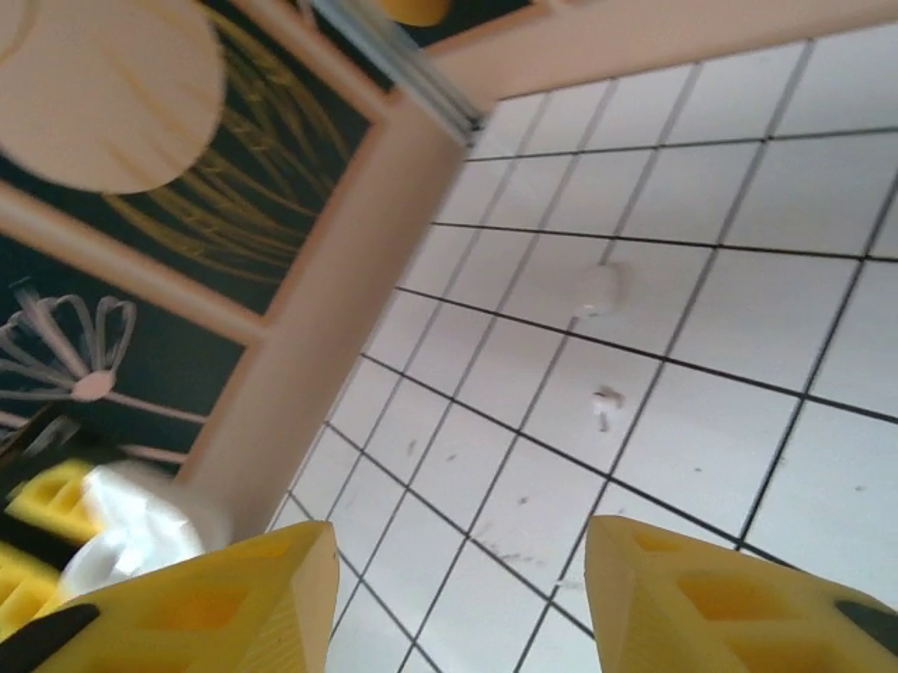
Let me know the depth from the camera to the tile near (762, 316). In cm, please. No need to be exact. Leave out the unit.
39
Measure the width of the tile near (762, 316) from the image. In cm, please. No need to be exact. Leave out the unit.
9
